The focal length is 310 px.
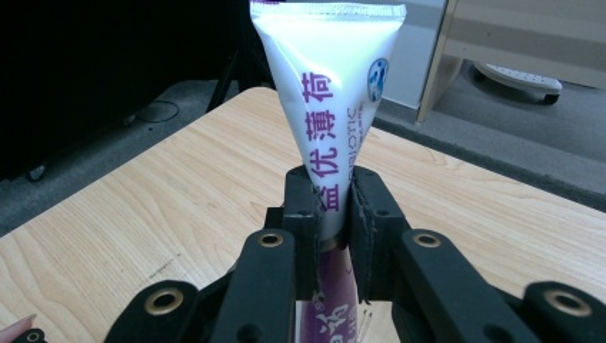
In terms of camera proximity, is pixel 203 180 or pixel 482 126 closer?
pixel 203 180

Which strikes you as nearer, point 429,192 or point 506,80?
point 429,192

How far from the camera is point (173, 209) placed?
0.31m

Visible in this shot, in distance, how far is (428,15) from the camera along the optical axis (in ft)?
3.68

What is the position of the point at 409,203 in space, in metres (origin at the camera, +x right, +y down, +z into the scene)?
(0.105, 0.032, 0.305)

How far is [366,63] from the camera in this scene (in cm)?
7.8

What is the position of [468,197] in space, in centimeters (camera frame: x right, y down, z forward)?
(16.5, 2.7, 30.9)

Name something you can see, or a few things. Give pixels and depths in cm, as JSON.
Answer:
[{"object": "white tube", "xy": [329, 107], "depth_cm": 7.9}]

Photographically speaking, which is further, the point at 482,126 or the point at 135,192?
the point at 482,126

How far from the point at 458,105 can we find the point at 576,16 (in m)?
0.60

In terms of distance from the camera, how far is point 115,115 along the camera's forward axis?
135.3 cm

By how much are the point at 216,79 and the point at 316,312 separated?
1754 mm

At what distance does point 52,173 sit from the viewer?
1.26m

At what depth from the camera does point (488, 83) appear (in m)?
1.63

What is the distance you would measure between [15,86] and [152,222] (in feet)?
3.77

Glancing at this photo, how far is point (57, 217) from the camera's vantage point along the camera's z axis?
0.30m

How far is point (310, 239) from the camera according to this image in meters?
0.08

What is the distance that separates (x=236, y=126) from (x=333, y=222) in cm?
33.9
